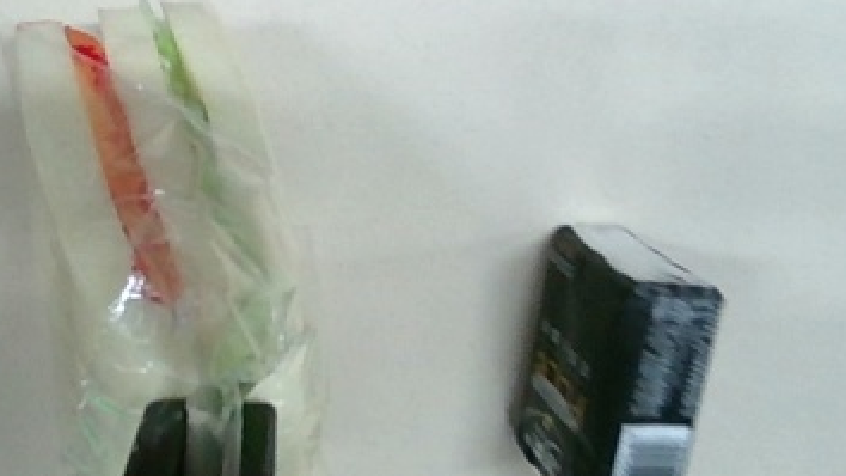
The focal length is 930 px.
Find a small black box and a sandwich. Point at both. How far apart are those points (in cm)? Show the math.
Small black box: at (622, 381), depth ≈ 24.4 cm
Sandwich: at (166, 238), depth ≈ 18.3 cm
Difference in the image plane ≈ 11.9 cm
Depth difference = 24.4 − 18.3 = 6.1 cm
Distance = √(difference in the image plane² + depth difference²) = √(11.9² + 6.1²) = 13.4 cm
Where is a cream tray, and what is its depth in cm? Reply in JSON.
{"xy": [510, 10], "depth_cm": 26.8}
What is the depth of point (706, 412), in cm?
30.3
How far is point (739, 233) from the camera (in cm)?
29.2
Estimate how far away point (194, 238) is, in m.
0.184
